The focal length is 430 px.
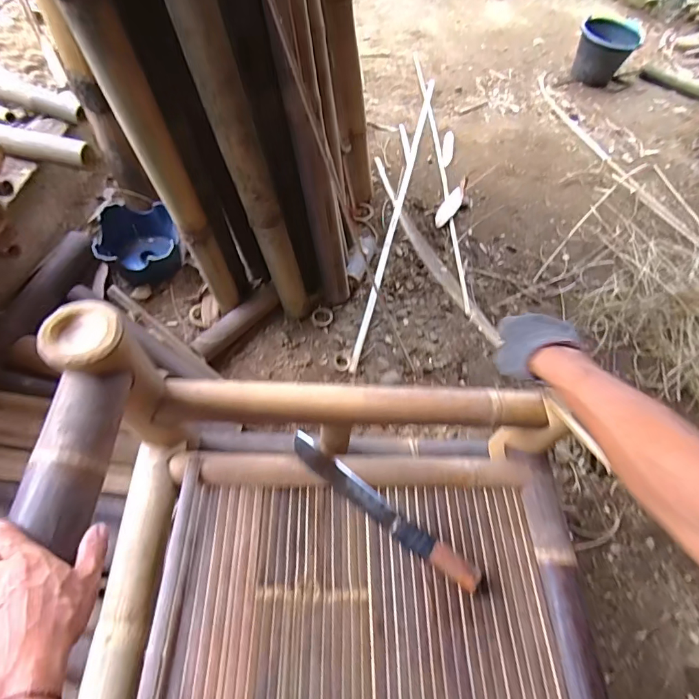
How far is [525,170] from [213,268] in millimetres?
1275

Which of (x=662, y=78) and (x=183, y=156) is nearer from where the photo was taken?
(x=183, y=156)

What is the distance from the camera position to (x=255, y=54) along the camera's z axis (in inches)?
31.55

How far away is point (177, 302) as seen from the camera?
1.203 metres

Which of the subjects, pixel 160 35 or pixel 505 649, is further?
pixel 160 35

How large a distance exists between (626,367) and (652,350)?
12.0cm

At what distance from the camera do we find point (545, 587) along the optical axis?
650 millimetres

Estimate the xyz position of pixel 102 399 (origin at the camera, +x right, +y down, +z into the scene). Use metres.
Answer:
(-0.266, 0.053, 0.466)

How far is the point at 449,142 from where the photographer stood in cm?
171.0

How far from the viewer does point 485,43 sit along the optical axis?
7.051ft

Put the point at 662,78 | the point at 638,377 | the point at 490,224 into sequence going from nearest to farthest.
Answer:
the point at 638,377
the point at 490,224
the point at 662,78

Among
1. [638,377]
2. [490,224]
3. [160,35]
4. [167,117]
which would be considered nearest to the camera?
[160,35]

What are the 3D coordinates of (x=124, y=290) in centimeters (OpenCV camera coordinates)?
(-61.9, -16.1, 119.1)

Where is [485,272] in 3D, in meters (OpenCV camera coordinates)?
(0.434, -0.245, 1.383)

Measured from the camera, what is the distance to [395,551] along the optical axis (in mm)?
657

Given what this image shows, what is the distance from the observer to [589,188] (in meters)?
1.626

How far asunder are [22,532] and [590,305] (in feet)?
4.676

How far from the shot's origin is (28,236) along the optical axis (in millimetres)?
1121

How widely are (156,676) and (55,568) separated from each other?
305 millimetres

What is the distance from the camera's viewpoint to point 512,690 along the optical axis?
1.904 feet

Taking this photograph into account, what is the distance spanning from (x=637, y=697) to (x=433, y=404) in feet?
2.552

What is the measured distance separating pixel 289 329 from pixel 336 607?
0.743 metres

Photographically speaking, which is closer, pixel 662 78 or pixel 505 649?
pixel 505 649
